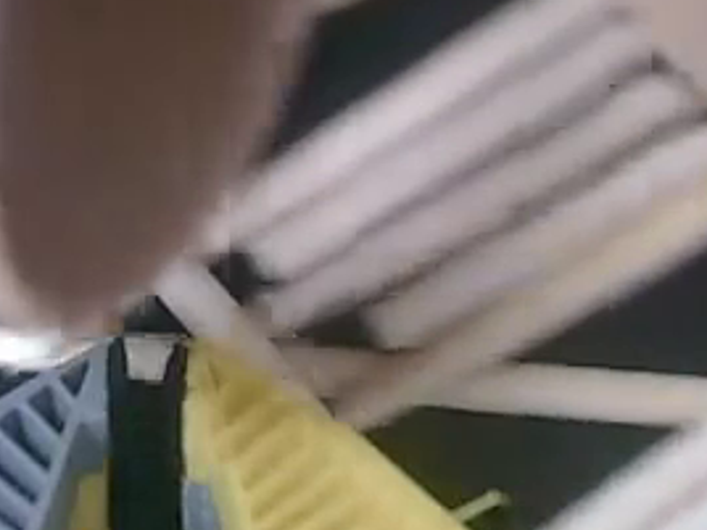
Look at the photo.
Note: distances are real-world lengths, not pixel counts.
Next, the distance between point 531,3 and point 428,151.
2.1 cm
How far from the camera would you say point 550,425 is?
13.8 cm
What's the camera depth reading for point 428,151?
13.6 cm
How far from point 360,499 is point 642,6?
6.4 cm
